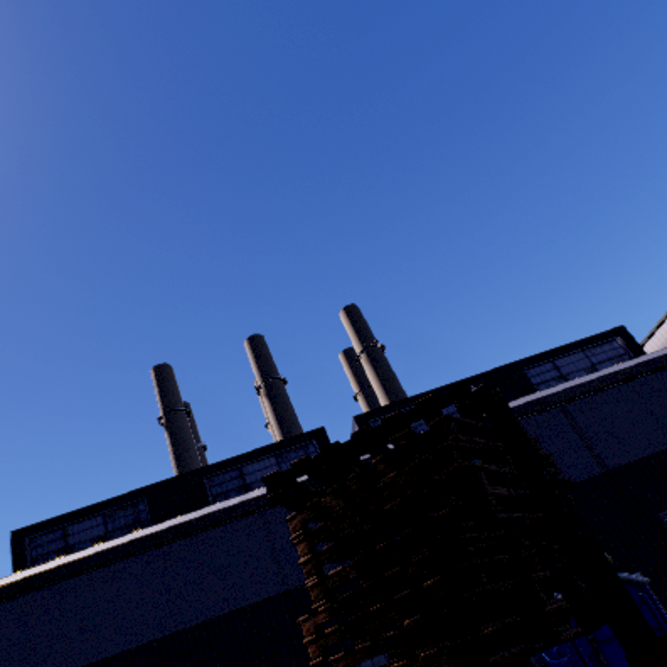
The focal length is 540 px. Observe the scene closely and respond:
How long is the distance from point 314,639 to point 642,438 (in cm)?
1360

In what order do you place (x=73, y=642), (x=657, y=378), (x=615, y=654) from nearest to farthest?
(x=615, y=654)
(x=73, y=642)
(x=657, y=378)

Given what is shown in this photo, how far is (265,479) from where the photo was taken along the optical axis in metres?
4.58

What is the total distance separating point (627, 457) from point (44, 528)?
57.8ft

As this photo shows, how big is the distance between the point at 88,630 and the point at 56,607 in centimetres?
107

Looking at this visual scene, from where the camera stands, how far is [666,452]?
14.8 metres

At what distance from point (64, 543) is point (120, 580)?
16.0ft

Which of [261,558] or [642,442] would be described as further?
[642,442]

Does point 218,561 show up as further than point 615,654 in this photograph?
Yes

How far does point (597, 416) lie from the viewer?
1547cm

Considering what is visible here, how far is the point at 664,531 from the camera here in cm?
1350

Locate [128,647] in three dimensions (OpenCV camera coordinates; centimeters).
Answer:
(-490, 753, 1163)

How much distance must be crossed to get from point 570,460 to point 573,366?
6.45 metres

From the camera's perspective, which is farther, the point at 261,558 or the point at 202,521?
the point at 261,558

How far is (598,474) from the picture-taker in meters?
14.4

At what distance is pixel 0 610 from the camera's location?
12.1 metres

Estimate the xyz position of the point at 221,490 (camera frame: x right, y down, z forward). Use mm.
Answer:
(-3797, 5377, 17235)

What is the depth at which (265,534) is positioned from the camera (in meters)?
13.3

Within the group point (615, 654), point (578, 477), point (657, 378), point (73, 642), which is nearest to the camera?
point (615, 654)

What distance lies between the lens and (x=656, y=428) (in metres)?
15.3

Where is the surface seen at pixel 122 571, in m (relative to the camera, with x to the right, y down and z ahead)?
(-5.42, 6.13, 12.70)

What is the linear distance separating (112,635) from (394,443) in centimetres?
1137

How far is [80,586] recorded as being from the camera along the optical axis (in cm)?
1245
